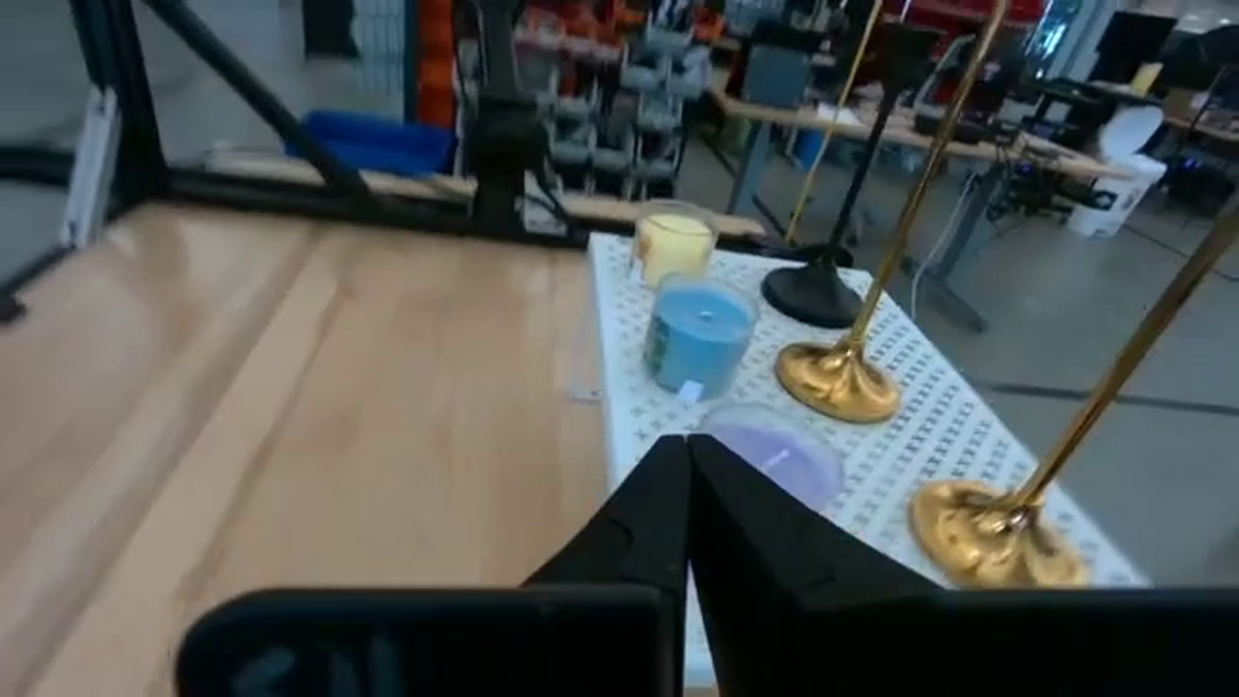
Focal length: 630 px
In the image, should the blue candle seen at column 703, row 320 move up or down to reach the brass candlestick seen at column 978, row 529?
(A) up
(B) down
(B)
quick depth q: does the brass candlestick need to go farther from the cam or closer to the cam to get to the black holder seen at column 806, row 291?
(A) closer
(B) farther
(B)
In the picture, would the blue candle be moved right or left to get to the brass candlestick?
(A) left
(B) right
(B)
